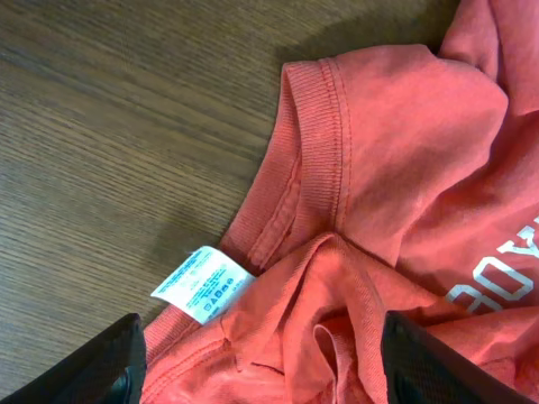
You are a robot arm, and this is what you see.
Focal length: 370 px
The estimated width of the small white neck tag is 3.3 cm.
